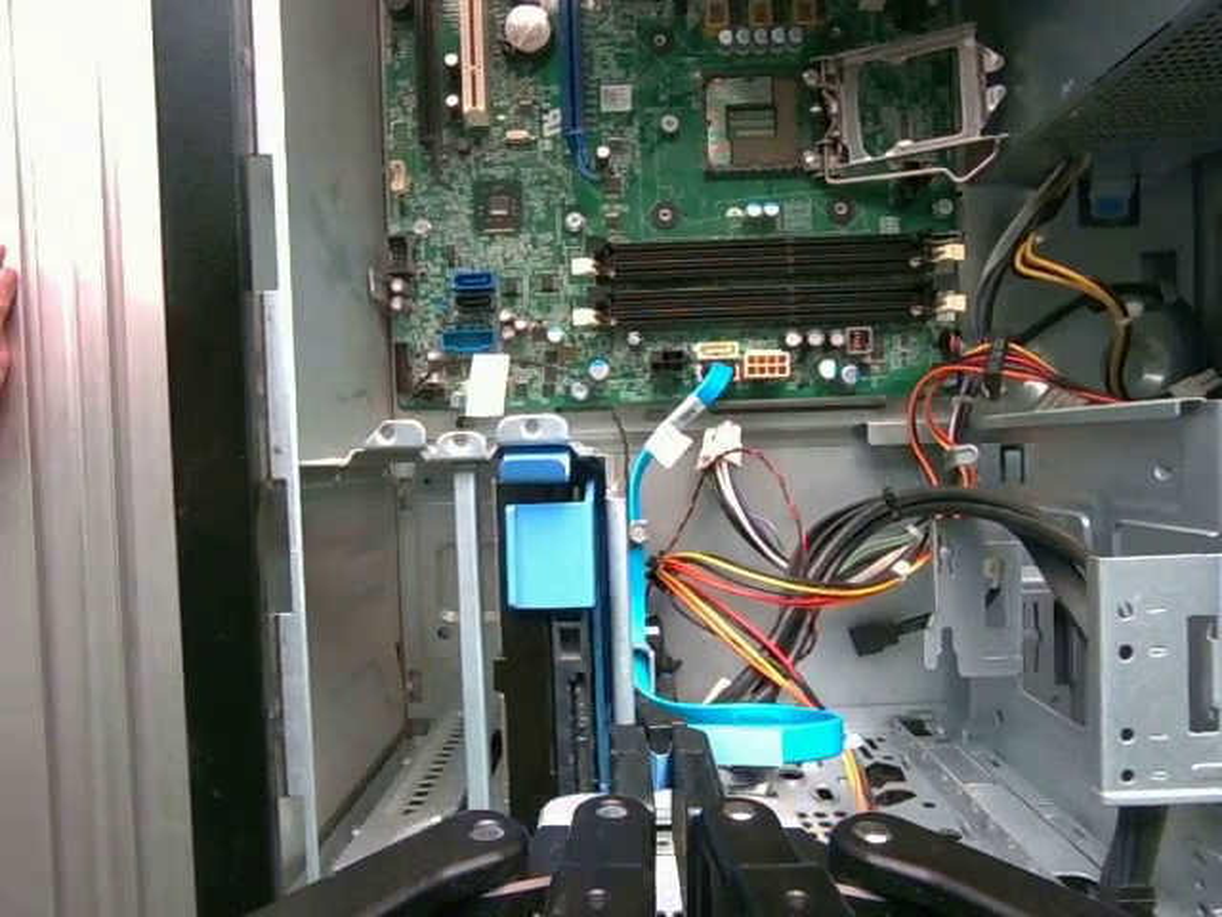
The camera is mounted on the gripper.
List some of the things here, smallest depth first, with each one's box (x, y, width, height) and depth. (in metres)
black cable bundle: [1100, 806, 69, 107], 0.198 m
black cable bundle: [720, 487, 370, 214], 0.237 m
black cable bundle: [951, 159, 139, 280], 0.305 m
white cable connector: [1169, 369, 53, 28], 0.315 m
metal CPU socket bracket: [804, 23, 202, 162], 0.319 m
green motherboard: [386, 0, 573, 409], 0.325 m
white cable connector: [695, 420, 48, 50], 0.328 m

